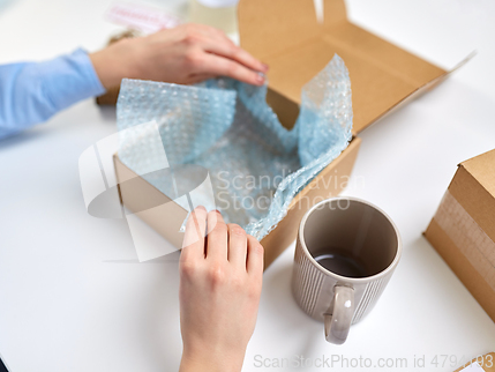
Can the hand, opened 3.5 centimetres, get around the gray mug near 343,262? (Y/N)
N.
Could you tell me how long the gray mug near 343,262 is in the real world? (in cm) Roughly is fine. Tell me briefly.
Around 12 centimetres, longest side.
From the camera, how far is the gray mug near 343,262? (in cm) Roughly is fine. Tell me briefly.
Close to 55 centimetres.
